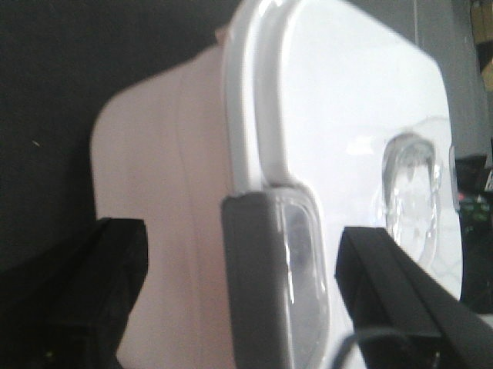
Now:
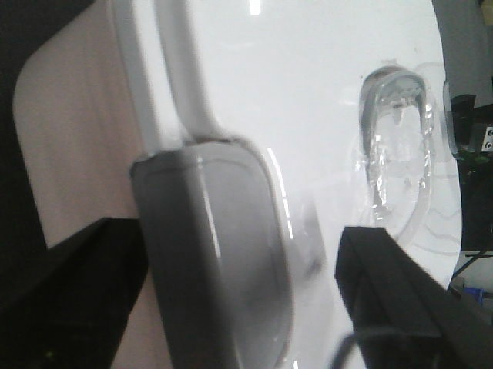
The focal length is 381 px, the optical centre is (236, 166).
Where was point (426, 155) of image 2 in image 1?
[433, 210]
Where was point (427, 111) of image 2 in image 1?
[435, 171]
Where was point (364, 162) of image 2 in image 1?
[385, 211]
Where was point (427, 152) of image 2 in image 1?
[434, 207]
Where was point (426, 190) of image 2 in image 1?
[431, 240]
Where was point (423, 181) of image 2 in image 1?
[429, 232]
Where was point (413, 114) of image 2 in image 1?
[423, 173]
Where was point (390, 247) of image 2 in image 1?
on the gripper
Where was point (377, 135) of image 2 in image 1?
[396, 189]
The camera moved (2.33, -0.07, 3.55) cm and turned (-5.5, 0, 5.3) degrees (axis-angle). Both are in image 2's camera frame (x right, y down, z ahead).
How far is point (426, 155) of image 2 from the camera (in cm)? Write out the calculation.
Match in image 1: (433, 210)
Lens distortion: small
Corrected for the turn = (433, 210) rotated by (5.5, 0, -5.3) degrees = (434, 155)
Shift in x = 434 - 426 = 8 px, too small to triangulate
Estimated depth ≈ 22.7 cm
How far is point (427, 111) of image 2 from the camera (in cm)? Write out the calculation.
Match in image 1: (435, 171)
Lens distortion: small
Corrected for the turn = (435, 171) rotated by (5.5, 0, -5.3) degrees = (434, 116)
Shift in x = 434 - 427 = 7 px, too small to triangulate
Estimated depth ≈ 23.2 cm
